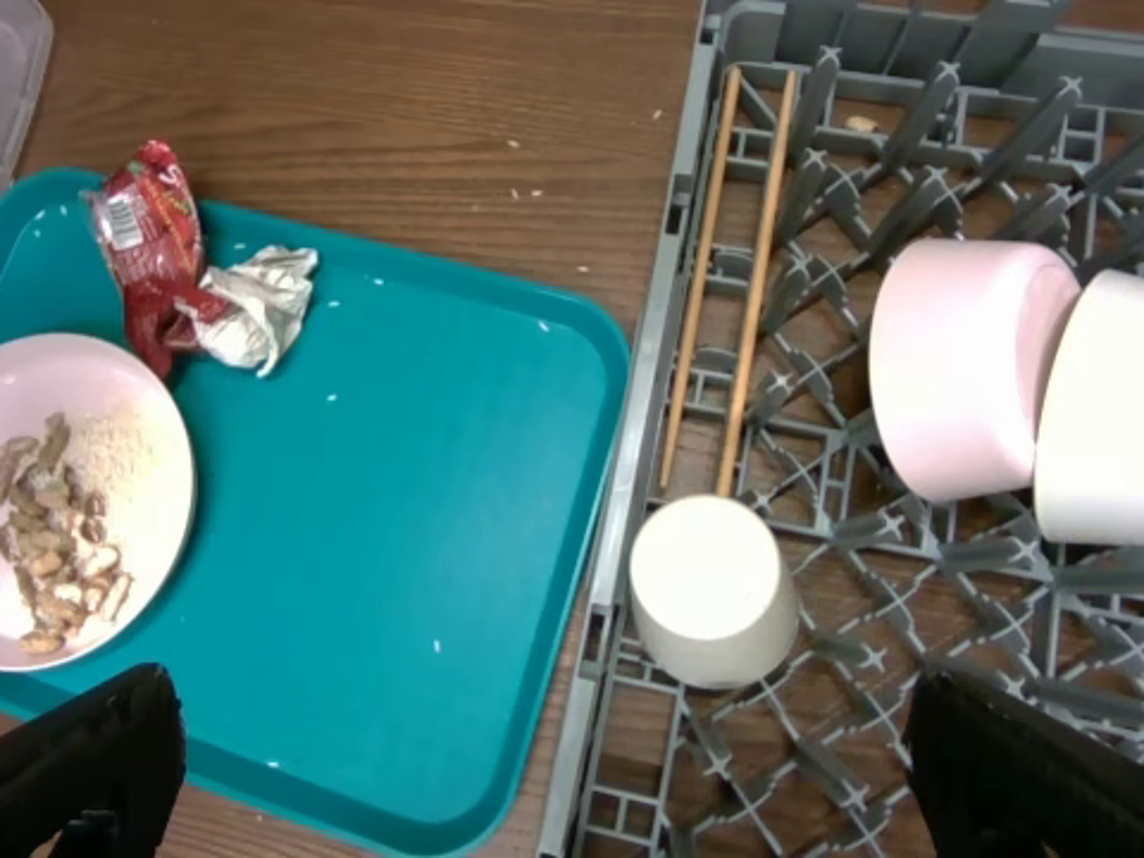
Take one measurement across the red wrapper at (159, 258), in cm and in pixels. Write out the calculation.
True size: about 5.2 cm
Edge pixels: (112, 274), (200, 245)
Size in the image = sqrt((200 - 112)^2 + (274 - 245)^2) = 93 px
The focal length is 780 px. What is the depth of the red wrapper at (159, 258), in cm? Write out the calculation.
Depth = focal length * true size / size in the image = 780 * 5.2 / 93 = 43.6 cm
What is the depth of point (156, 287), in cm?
43.5
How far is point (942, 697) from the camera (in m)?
0.09
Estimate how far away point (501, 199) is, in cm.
46.0
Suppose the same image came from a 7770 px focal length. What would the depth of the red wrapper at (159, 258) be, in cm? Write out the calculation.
Depth = focal length * true size / size in the image = 7770 * 5.2 / 93 = 434.5 cm
